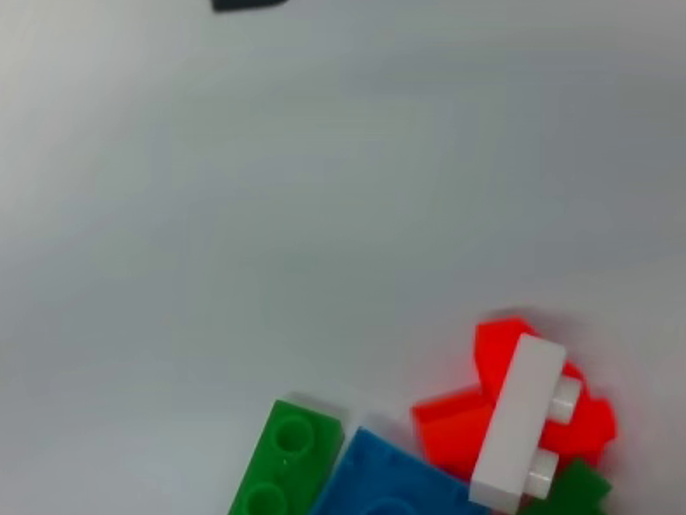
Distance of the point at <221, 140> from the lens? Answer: Around 268 millimeters.
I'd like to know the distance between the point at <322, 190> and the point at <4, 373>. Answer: About 87 millimeters apart.
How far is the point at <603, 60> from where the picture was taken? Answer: 267 millimeters, roughly.
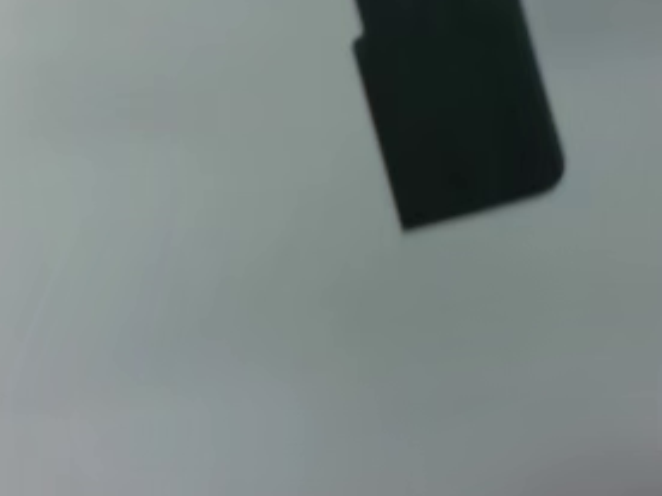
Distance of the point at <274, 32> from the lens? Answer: Around 262 millimeters.
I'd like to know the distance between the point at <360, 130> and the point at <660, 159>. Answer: About 52 millimeters apart.
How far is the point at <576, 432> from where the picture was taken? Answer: 238 millimeters, roughly.
